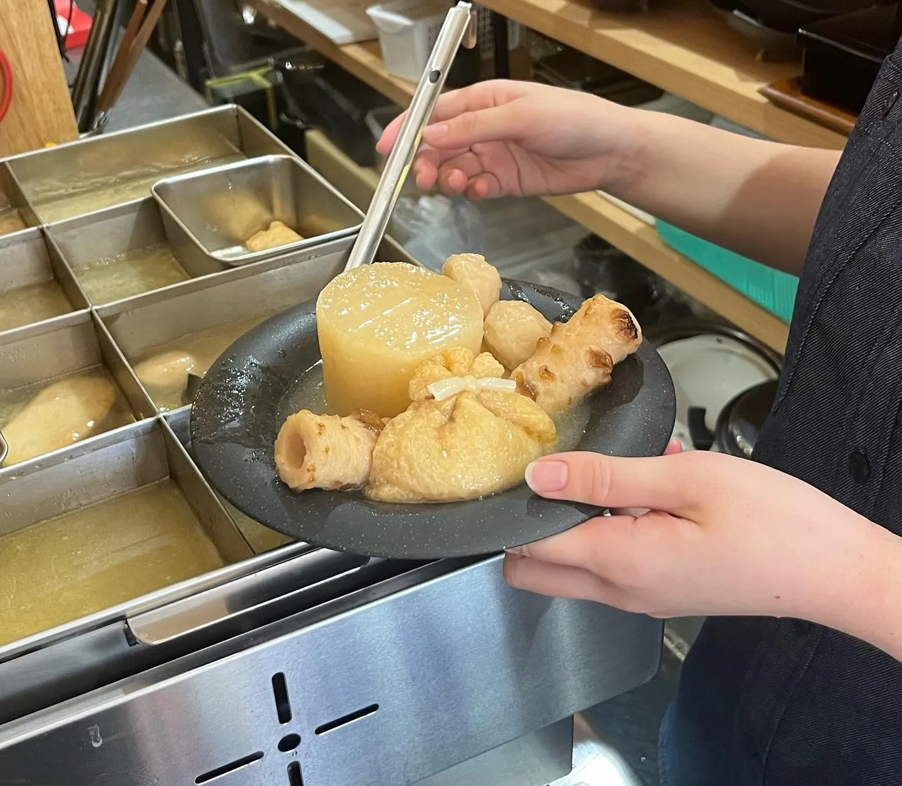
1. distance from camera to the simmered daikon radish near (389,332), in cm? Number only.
62.0
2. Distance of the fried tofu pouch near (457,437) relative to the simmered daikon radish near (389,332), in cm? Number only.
7.6
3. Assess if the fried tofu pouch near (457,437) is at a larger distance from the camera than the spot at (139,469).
No
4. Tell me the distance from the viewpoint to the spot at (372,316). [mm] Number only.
625
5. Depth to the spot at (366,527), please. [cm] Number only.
54.9
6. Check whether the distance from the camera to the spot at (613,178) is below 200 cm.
Yes
